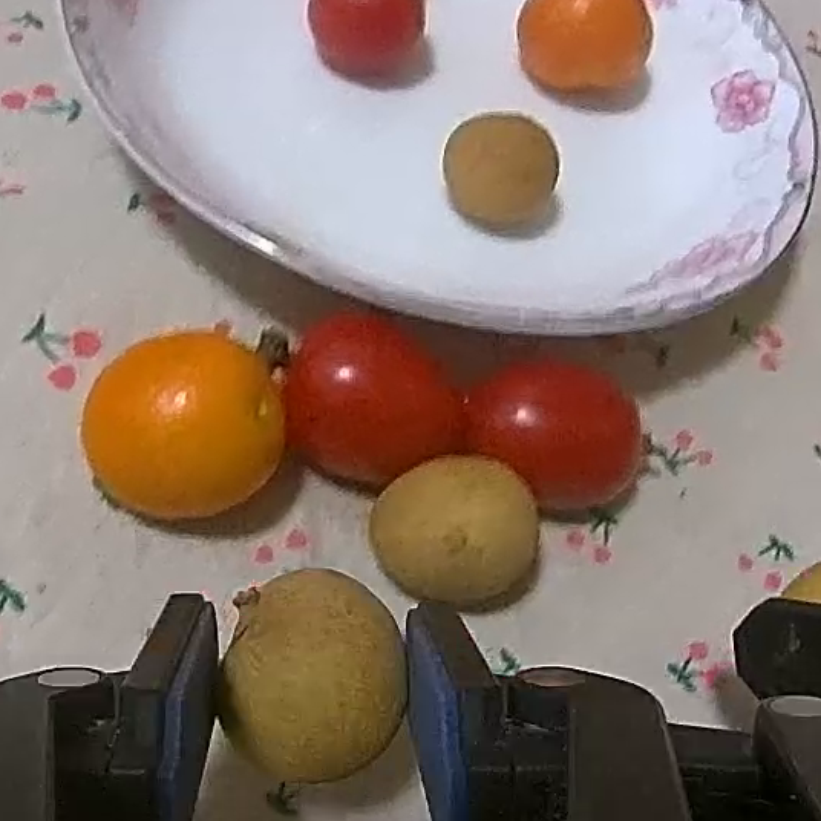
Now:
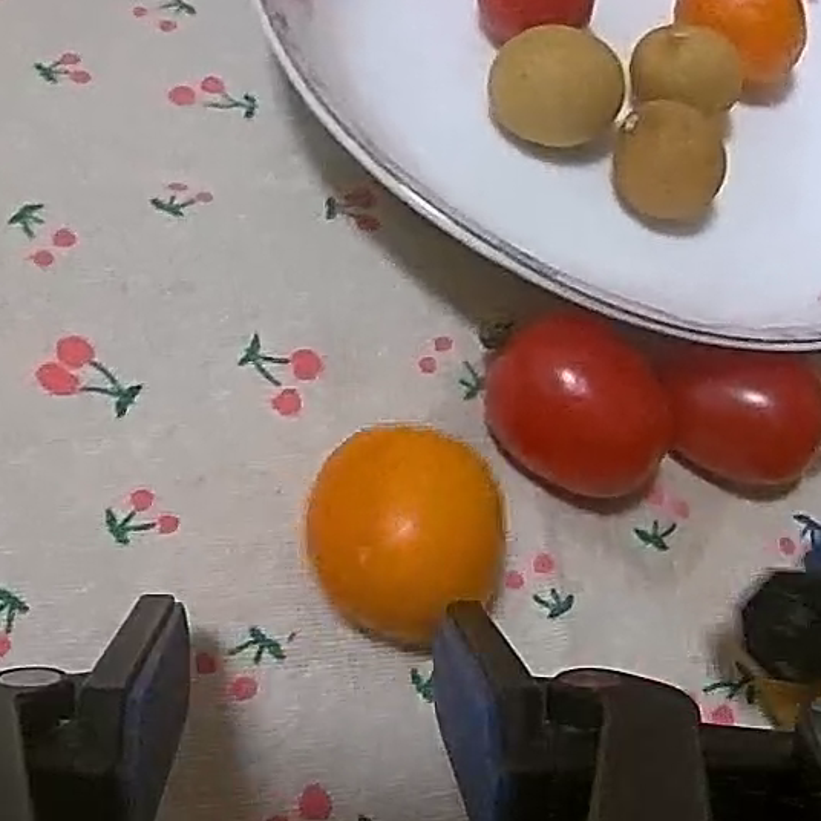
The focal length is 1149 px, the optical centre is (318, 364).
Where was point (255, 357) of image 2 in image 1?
[38, 336]
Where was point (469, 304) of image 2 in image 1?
[259, 294]
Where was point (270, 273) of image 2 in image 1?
[65, 260]
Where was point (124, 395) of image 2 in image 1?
out of view
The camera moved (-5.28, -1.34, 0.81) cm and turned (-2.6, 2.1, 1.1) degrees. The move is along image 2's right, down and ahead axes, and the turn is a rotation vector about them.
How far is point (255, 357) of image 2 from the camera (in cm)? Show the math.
In image 1: (38, 336)
Lens distortion: small
Corrected for the turn = (38, 336) rotated by (2.6, -2.1, -1.1) degrees = (-9, 289)
Shift in x = -9 - 255 = -264 px
Pixels from centre = -9 - 318 = -327 px
Depth = (focal length * move right - pixels from centre * move ahead) / shift = (1149 * (-5.28) - (-327) * 0.81) / (-264) = (-6066.72 - (-264.87)) / (-264) = -5801.85 / (-264) = 22.0 cm
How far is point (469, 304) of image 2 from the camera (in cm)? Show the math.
In image 1: (259, 294)
Lens distortion: small
Corrected for the turn = (259, 294) rotated by (2.6, -2.1, -1.1) degrees = (215, 243)
Shift in x = 215 - 469 = -254 px
Pixels from centre = 215 - 318 = -103 px
Depth = (focal length * move right - pixels from centre * move ahead) / shift = (1149 * (-5.28) - (-103) * 0.81) / (-254) = (-6066.72 - (-83.43)) / (-254) = -5983.29 / (-254) = 23.6 cm
